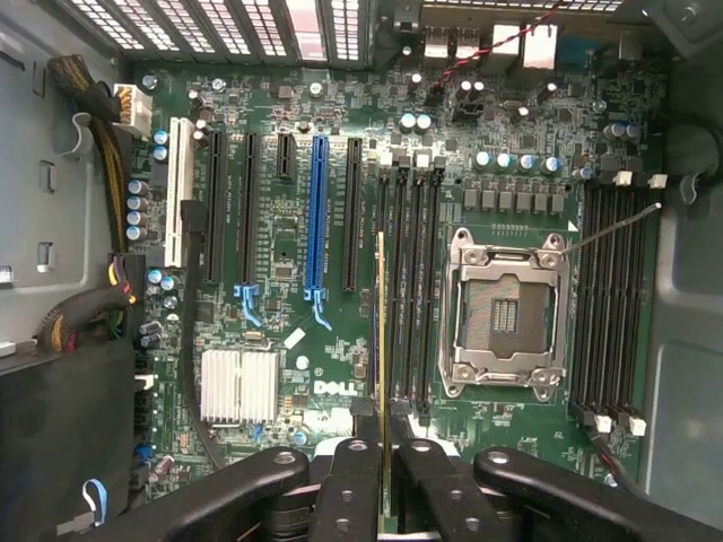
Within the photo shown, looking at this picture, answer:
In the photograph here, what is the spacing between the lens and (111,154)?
0.25 m

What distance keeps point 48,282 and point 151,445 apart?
0.12 m

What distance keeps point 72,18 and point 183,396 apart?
211 mm

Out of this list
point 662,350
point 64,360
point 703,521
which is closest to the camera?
point 64,360

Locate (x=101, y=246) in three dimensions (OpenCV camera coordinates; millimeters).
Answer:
(-150, -17, 255)

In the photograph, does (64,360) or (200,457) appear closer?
(64,360)

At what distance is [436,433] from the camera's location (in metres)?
0.27

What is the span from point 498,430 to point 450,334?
0.07 metres

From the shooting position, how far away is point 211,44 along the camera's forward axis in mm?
242

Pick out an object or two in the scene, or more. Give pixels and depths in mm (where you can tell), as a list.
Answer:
- empty socket (503,315): 268 mm
- board (284,242): 270 mm
- ram (381,328)

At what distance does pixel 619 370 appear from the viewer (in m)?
0.27

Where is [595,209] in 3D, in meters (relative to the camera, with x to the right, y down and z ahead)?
(0.142, -0.041, 0.266)

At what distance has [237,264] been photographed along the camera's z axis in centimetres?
26.9

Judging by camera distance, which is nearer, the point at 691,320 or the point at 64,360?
the point at 64,360

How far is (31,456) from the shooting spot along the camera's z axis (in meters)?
0.17

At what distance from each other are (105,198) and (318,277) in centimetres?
13.1

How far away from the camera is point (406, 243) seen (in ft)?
0.88

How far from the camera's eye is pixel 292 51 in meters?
0.25
